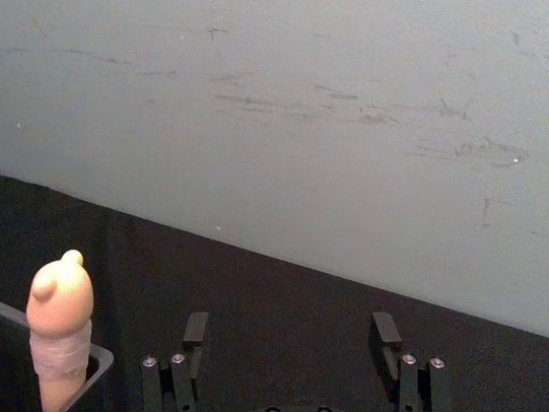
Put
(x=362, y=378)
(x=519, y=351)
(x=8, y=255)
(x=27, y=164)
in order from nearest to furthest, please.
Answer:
(x=362, y=378) → (x=519, y=351) → (x=8, y=255) → (x=27, y=164)

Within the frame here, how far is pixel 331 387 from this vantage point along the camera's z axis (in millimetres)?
295

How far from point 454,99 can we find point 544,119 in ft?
0.222

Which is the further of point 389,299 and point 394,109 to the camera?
point 389,299

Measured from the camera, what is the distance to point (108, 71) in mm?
422

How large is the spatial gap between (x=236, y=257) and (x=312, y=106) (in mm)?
169

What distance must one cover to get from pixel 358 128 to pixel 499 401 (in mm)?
241

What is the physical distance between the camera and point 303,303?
14.34 inches

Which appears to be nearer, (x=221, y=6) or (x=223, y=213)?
(x=221, y=6)

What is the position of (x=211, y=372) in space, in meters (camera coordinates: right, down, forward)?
(-0.047, 0.124, 0.297)

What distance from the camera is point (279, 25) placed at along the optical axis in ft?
1.134

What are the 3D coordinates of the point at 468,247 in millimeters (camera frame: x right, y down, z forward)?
(178, 38, 367)

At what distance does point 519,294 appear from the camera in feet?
1.210

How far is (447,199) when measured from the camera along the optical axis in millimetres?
356

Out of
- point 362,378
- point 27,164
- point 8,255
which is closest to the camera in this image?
point 362,378

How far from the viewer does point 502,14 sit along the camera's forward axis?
28.9cm

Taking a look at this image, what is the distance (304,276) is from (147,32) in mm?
287

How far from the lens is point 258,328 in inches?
13.24

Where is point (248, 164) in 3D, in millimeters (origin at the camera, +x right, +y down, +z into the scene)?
(-27, -42, 410)

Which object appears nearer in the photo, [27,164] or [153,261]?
[153,261]

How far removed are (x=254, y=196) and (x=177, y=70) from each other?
0.149 meters

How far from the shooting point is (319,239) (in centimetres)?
41.6

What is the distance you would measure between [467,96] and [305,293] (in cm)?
21.9
